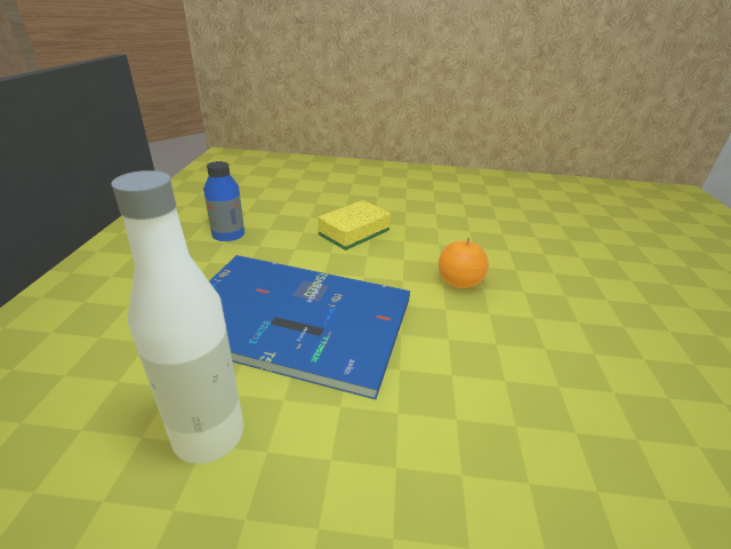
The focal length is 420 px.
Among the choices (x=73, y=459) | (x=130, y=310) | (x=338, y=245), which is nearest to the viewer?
(x=130, y=310)

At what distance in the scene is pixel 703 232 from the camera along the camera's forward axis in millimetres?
740

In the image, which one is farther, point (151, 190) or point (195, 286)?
point (195, 286)

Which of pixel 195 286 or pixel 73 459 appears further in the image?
pixel 73 459

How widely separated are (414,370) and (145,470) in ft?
0.84

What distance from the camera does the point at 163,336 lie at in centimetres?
26.3

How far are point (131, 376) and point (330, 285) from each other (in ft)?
0.78

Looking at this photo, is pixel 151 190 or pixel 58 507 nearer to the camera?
pixel 151 190

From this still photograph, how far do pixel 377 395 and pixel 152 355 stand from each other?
212 millimetres

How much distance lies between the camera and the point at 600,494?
336 millimetres

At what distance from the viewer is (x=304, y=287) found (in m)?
0.52

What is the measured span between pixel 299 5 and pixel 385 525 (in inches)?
34.88

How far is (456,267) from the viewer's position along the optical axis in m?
0.53

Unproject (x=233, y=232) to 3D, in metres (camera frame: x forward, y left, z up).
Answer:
(0.631, 0.200, 0.063)

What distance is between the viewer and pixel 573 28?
0.79 meters

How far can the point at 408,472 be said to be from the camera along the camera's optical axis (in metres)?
0.34

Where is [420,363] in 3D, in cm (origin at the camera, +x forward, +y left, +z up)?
(44.5, -5.9, -9.5)

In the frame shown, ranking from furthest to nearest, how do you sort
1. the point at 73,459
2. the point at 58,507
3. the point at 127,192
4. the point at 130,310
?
the point at 73,459, the point at 58,507, the point at 130,310, the point at 127,192

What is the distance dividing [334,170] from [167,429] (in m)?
0.68

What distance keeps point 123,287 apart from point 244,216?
0.767 feet

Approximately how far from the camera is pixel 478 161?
37.49 inches

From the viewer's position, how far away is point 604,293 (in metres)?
0.57

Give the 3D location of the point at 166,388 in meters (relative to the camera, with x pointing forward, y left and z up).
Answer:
(0.290, 0.139, -0.079)
